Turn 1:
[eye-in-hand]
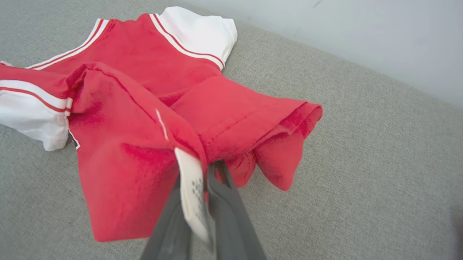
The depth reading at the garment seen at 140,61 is 26.3 cm.
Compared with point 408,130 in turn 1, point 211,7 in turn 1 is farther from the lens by 20.4 cm.
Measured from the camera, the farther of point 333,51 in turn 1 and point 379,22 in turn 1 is point 333,51 in turn 1.
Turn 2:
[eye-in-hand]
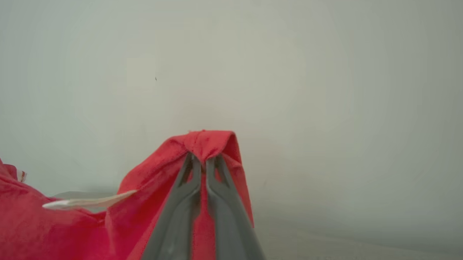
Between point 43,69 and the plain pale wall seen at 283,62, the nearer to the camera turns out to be the plain pale wall seen at 283,62.
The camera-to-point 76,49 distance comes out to 42.7 cm.
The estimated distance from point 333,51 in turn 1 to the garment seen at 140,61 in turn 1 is 36.8 cm.
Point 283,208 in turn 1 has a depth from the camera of 20.4 cm.
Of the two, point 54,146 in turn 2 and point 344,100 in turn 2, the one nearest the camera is point 344,100 in turn 2.
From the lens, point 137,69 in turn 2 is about 40.2 cm away.
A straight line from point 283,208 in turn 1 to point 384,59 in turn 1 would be 37.3 cm long.
